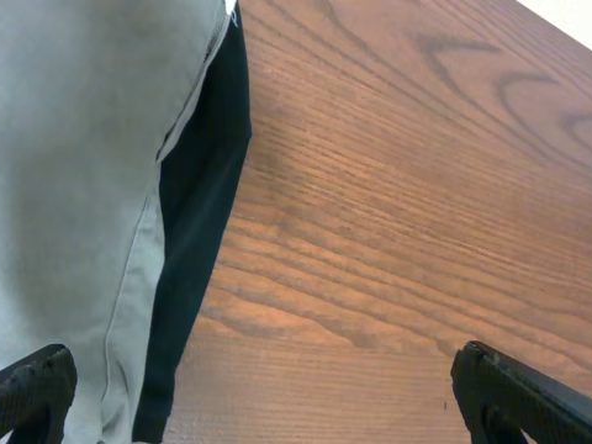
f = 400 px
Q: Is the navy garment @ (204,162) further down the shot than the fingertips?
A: no
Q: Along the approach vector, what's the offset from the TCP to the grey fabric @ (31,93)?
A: 12.1 cm
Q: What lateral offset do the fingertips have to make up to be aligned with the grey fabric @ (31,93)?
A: 10.9 cm to the left
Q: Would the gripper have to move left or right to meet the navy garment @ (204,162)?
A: left
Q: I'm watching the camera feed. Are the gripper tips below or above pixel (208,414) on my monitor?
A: above
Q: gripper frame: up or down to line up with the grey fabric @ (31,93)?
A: up
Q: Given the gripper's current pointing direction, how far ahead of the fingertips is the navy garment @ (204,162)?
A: 15.2 cm
